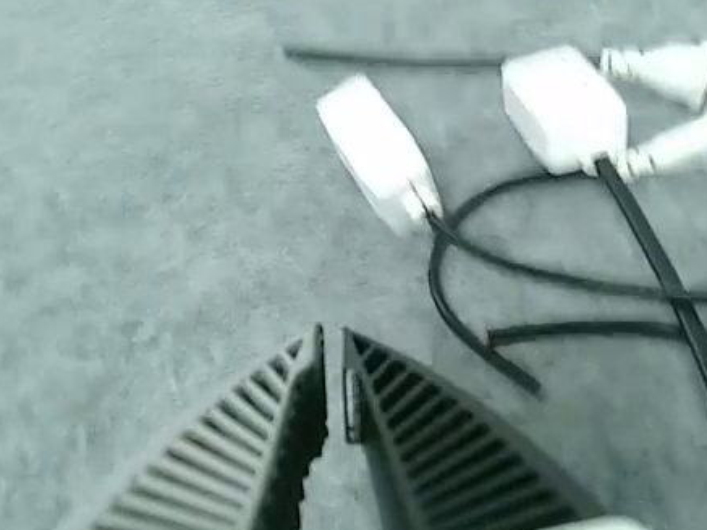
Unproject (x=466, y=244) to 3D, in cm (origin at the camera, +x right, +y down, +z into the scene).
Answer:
(3.8, -0.7, 24.4)

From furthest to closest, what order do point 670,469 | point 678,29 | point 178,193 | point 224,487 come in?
point 678,29 → point 178,193 → point 670,469 → point 224,487

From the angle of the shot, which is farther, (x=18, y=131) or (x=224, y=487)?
(x=18, y=131)

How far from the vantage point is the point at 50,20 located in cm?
36.1

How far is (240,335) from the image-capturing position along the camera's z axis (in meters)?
0.24

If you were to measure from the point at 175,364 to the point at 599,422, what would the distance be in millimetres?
128

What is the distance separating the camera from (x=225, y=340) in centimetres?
23.7

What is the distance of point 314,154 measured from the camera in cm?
28.2

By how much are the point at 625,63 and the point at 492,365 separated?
143 mm

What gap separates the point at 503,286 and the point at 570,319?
0.077 ft

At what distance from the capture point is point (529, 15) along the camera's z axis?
32.0 cm

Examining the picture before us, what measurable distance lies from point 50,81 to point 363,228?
0.17 meters

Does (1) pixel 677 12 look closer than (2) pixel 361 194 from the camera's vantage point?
No

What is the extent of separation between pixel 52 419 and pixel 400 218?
0.12 m

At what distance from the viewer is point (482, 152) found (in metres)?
0.27

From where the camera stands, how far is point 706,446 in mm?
197

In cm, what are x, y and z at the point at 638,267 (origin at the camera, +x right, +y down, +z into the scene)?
(9.3, 0.1, 23.4)

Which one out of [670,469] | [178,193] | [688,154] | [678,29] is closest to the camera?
[670,469]

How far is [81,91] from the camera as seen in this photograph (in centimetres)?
32.3

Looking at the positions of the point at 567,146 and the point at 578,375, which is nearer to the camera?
the point at 578,375

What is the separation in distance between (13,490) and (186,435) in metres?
0.14

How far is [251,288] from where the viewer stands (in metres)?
0.25

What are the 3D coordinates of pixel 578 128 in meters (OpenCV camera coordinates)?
(0.078, -0.047, 0.248)
